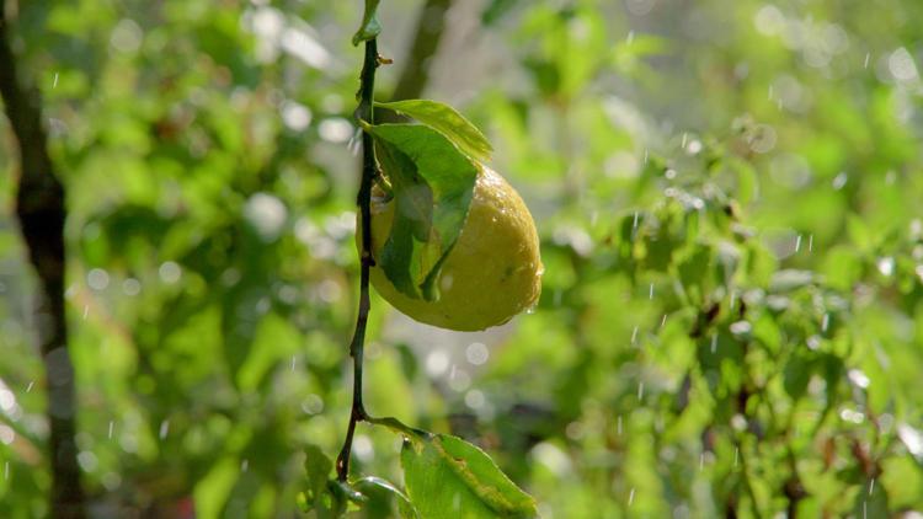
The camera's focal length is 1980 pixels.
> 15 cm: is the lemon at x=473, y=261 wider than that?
No.
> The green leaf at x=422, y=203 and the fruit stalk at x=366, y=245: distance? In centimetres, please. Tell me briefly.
roughly 5.0 cm
